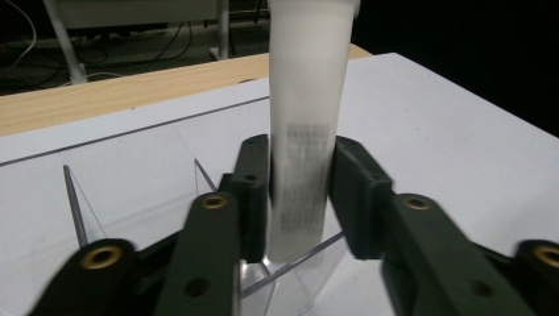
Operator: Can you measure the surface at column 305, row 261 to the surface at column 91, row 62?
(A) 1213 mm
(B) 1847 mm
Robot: B
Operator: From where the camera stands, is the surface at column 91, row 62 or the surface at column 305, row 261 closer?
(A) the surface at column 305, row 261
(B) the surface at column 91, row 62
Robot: A
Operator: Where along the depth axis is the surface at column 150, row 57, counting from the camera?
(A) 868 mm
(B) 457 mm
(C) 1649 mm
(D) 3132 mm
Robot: C
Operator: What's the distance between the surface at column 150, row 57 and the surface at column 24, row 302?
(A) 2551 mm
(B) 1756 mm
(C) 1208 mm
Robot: B
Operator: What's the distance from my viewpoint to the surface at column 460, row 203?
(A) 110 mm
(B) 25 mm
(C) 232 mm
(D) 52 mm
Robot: C
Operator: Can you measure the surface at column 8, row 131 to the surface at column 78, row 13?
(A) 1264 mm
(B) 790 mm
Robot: A
